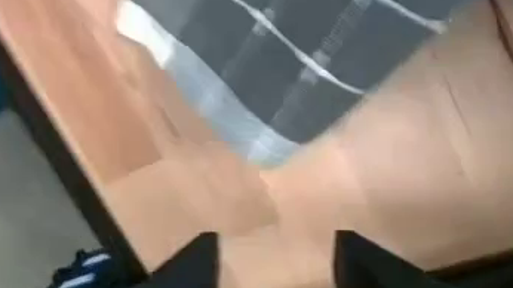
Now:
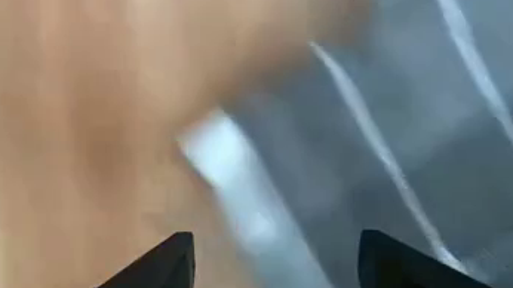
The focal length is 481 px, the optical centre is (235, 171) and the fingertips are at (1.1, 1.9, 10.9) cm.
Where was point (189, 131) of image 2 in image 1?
[115, 17]
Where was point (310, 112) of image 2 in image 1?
out of view
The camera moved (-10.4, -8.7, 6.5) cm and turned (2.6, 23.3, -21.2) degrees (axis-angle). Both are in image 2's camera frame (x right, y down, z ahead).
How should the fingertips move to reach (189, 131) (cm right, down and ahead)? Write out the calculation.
Match in image 1: (115, 17)
Lens distortion: small
Corrected for the turn = (115, 17) rotated by (-2.6, -23.3, 21.2) degrees = (-43, -63)
Disparity in x = -43 - 189 = -232 px
Pixels from centre = -43 - 235 = -278 px
Depth = (focal length * move right - pixels from centre * move ahead) / disparity = (481 * (-10.4) - (-278) * 6.5) / (-232) = (-5002.4 - (-1807)) / (-232) = -3195.4 / (-232) = 13.8 cm
Right of the camera = (x - centre x) * depth / focal length = (189 - 235) * 13.8 / 481 = -1.3 cm
Down from the camera = (y - centre y) * depth / focal length = (131 - 171) * 13.8 / 481 = -1.1 cm
From the fingertips = (right, down, depth) - fingertips = (-1.3, -1.1, 13.8) - (1.1, 1.9, 10.9) = (-2.4, -3.0, 2.9) cm
If I closed now, would that point be between the fingertips? no
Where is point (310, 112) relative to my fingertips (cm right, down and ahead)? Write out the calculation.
Match in image 1: out of view, so can't triangulate
Depth by eye: about 13.1 cm
Right of the camera = (x - centre x) * depth / focal length = (310 - 235) * 13.1 / 481 = 2.0 cm
Down from the camera = (y - centre y) * depth / focal length = (112 - 171) * 13.1 / 481 = -1.6 cm
From the fingertips = (right, down, depth) - fingertips = (2.0, -1.6, 13.1) - (1.1, 1.9, 10.9) = (0.9, -3.5, 2.2) cm
If I closed now, would that point be between the fingertips? no
